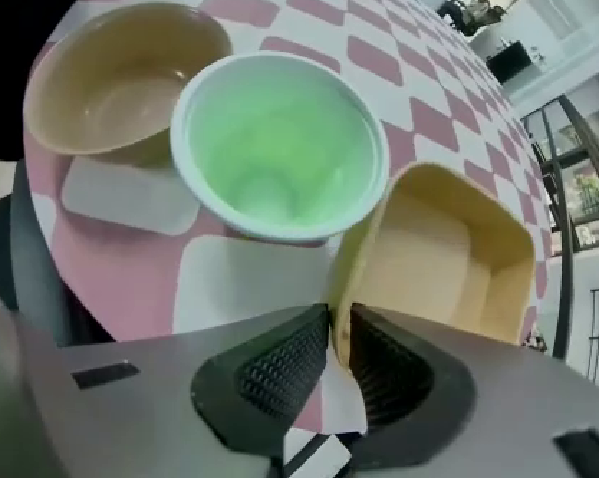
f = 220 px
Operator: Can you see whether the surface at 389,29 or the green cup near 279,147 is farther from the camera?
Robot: surface at 389,29
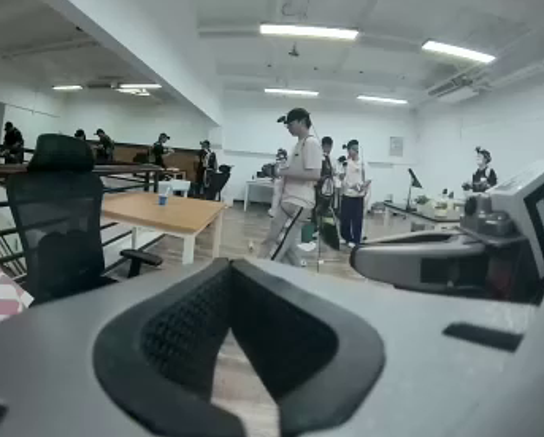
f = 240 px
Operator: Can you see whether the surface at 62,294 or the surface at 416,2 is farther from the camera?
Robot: surface at 416,2
